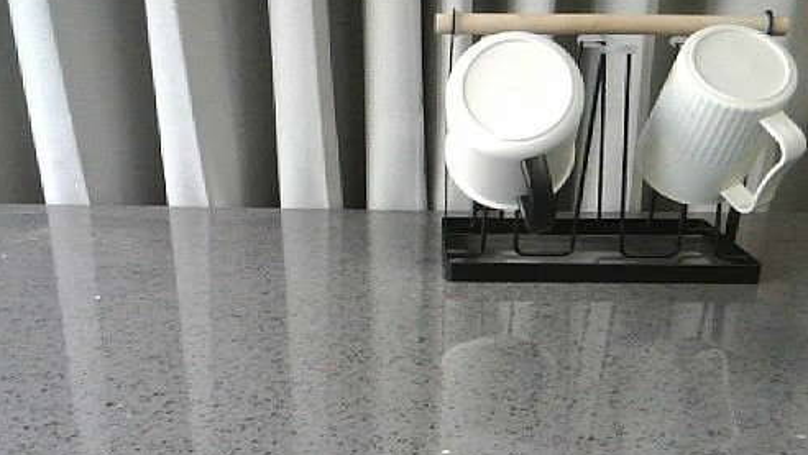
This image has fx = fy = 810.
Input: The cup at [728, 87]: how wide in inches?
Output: 3.8 in.
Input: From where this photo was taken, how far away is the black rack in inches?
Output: 25.7 in.
